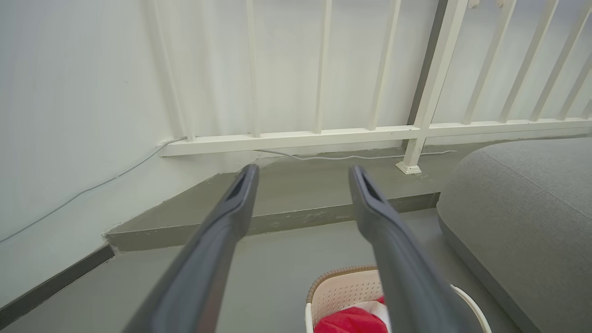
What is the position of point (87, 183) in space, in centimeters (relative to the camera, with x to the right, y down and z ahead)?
(-46.6, 5.7, 48.9)

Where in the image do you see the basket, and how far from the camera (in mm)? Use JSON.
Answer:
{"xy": [342, 292], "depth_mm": 439}

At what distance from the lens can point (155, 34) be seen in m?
0.506

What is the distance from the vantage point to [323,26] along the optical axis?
0.563 m

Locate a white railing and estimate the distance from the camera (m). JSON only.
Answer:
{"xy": [323, 136], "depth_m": 0.707}

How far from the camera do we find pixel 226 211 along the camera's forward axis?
8.0cm

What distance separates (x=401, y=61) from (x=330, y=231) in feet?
2.280

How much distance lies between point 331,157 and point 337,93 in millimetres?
260

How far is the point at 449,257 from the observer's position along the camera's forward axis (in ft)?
1.978

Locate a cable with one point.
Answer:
(351, 157)

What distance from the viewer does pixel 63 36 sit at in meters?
0.384

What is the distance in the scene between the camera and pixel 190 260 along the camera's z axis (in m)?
0.062

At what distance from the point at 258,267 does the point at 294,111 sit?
0.589 metres

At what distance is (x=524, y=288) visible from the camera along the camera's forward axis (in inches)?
15.41

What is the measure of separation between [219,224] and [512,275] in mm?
601

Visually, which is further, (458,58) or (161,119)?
(458,58)

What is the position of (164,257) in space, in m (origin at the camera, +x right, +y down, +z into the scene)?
(-0.350, 0.267, 0.597)

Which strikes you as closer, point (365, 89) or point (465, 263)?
point (465, 263)

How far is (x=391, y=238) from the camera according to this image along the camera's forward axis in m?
0.067
